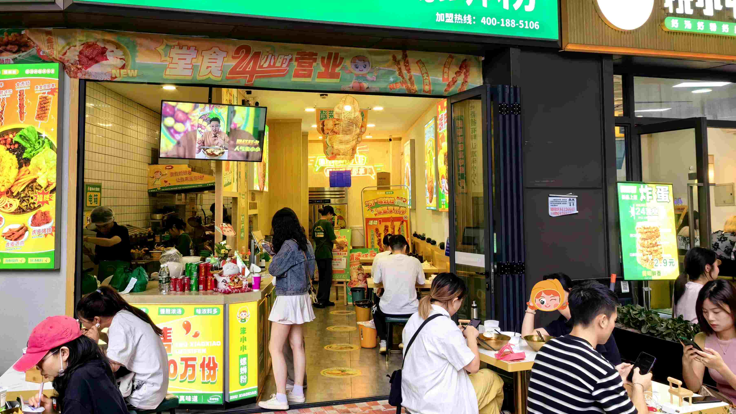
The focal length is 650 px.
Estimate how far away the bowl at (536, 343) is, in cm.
410.5
